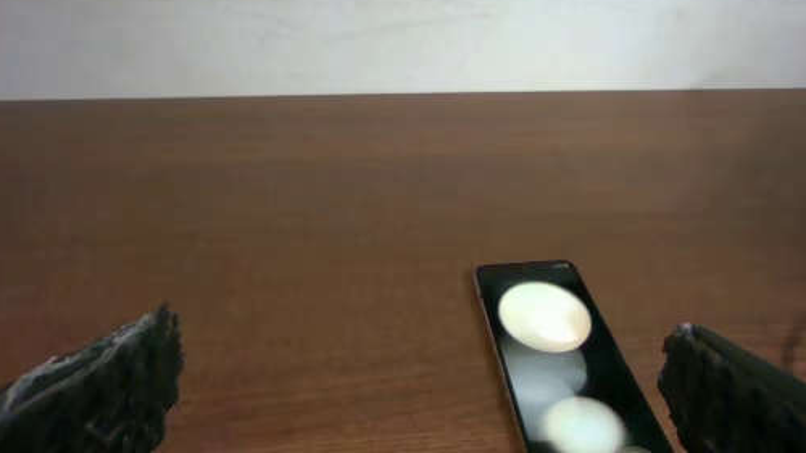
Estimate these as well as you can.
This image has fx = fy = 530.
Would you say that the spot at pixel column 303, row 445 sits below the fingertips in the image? Yes.
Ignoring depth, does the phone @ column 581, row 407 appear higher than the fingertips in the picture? No.
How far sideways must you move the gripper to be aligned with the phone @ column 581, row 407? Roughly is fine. It's 78 millimeters right.
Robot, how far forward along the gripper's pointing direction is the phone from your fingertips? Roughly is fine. Around 118 millimeters to go.
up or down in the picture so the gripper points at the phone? The gripper should go down.
